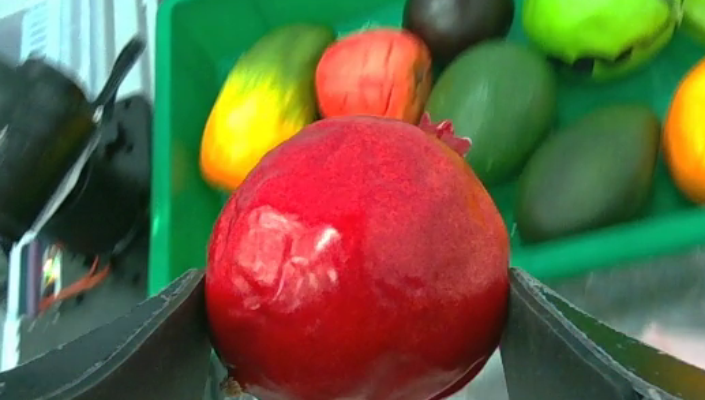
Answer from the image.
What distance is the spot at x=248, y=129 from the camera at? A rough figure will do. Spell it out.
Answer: thirty-four centimetres
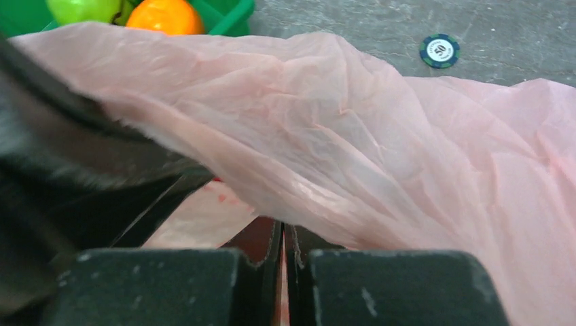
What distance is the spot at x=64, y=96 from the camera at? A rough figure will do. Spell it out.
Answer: eight centimetres
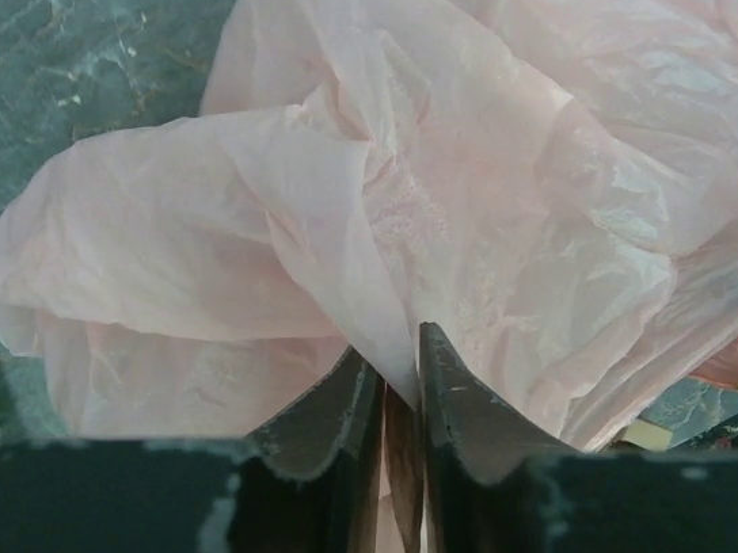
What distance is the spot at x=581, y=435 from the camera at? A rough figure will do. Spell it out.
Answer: nineteen centimetres
